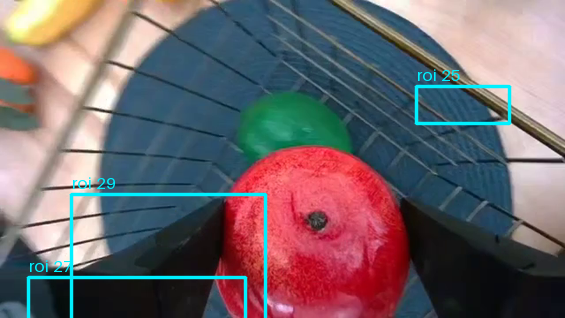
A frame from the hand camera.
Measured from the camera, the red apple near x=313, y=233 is 88 mm away.
